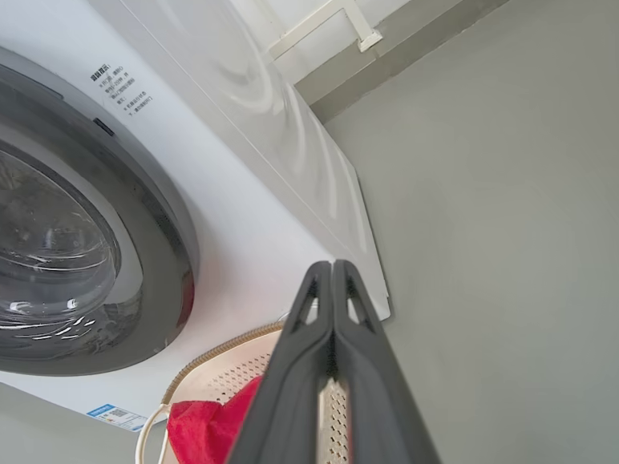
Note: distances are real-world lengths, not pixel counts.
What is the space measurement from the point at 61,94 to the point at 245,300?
0.323 m

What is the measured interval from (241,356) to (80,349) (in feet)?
0.744

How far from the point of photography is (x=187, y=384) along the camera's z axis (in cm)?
63.6

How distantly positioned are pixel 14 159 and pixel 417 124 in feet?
2.686

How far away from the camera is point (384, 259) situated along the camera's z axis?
74.1 cm

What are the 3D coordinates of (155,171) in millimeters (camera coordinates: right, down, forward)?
(-155, -61, 401)

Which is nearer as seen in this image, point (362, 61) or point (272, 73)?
point (272, 73)

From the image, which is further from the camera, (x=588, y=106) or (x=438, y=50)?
(x=438, y=50)

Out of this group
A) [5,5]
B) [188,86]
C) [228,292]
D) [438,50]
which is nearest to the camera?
[5,5]

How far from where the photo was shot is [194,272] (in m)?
0.471

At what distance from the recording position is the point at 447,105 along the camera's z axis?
94.1 cm

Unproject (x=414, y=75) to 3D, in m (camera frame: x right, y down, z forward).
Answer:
(0.300, -0.452, 1.145)

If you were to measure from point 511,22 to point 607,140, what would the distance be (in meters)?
0.557

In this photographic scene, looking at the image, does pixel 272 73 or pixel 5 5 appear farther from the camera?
pixel 272 73

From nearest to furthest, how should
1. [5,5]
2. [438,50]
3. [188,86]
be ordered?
1. [5,5]
2. [188,86]
3. [438,50]

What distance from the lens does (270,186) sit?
45.4 centimetres

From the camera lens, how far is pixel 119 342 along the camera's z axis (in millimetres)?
550

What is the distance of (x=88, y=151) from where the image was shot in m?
0.359

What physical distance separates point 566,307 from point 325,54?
1.156 meters

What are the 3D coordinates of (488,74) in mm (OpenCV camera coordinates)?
(418, -370, 920)

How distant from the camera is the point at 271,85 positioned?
2.225 feet

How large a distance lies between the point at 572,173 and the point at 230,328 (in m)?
0.583

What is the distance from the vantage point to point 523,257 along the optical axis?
0.569 meters
